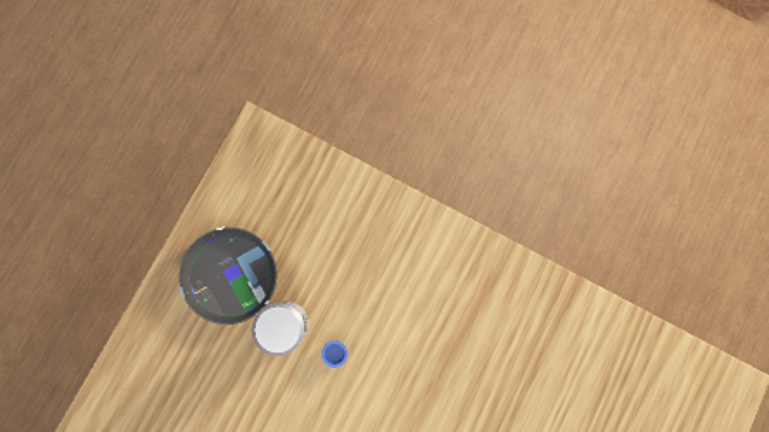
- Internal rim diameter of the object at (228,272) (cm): 11
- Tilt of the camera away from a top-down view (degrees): 10
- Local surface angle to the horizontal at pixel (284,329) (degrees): 0
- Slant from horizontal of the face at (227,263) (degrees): 0
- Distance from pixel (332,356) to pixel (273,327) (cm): 15
